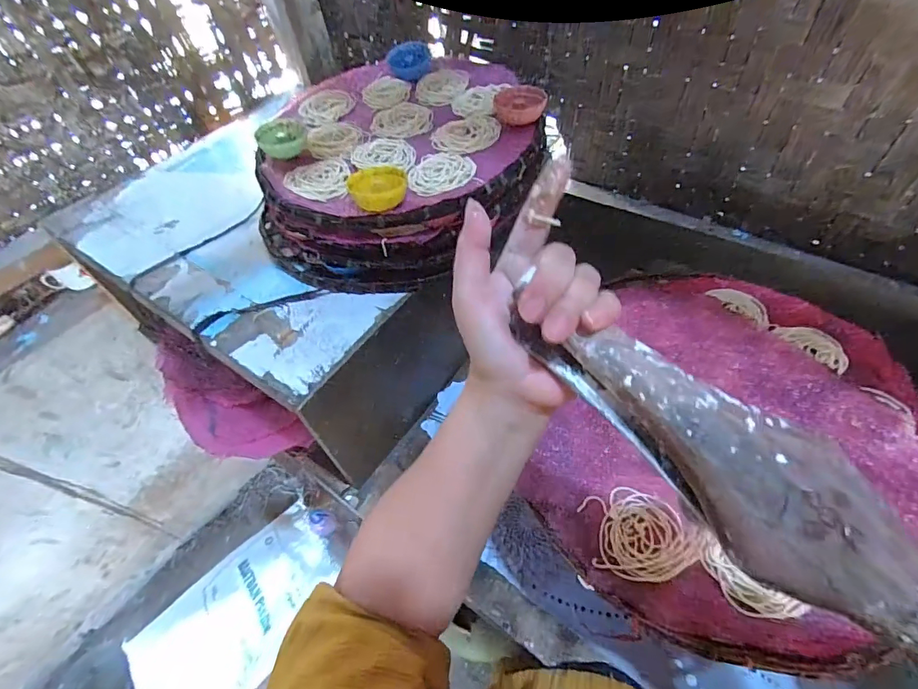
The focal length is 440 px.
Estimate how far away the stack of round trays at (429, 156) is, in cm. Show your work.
Opposite edges: (255, 156), (546, 156)
Actual span ≈ 38.3 cm
Span in the image = 546 - 255 = 291 px
Distance = focal length · actual span / span in the image = 440 · 38.3 / 291 = 57.9 cm
